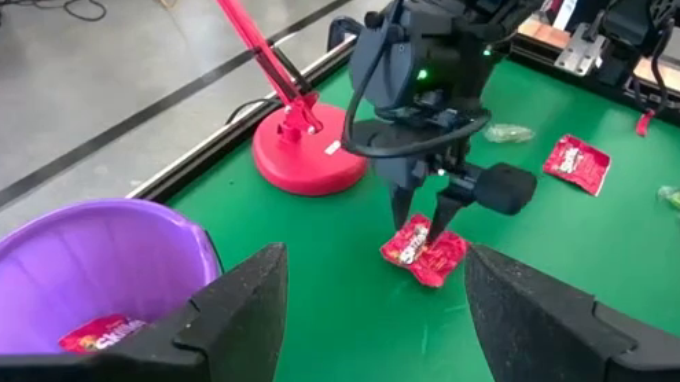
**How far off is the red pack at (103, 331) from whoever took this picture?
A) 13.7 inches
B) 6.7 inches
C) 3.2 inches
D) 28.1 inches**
A

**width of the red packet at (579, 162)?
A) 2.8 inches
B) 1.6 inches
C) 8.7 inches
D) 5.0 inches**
A

